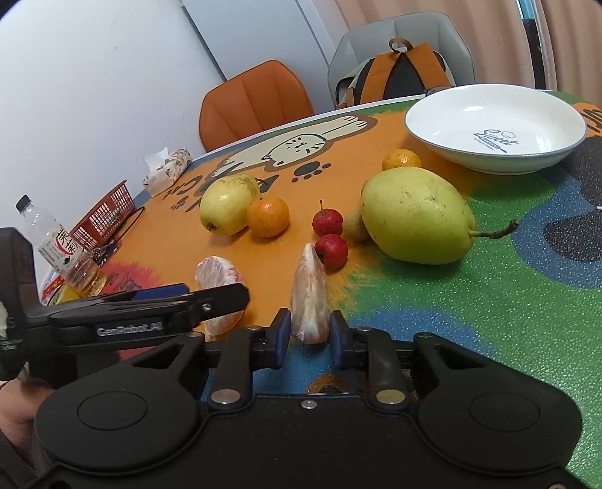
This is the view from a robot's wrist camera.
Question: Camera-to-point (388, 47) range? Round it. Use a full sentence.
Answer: Relative to the camera, point (388, 47) sits at a depth of 27 inches.

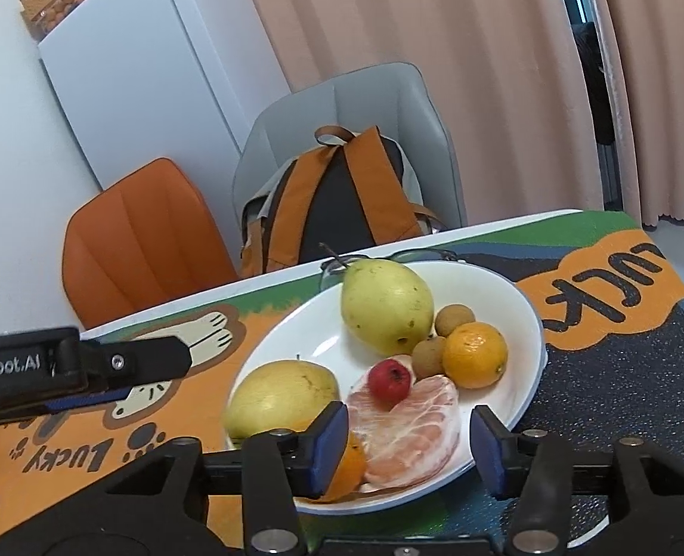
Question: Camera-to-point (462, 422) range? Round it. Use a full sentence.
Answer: Relative to the camera, point (462, 422) sits at a depth of 9 inches.

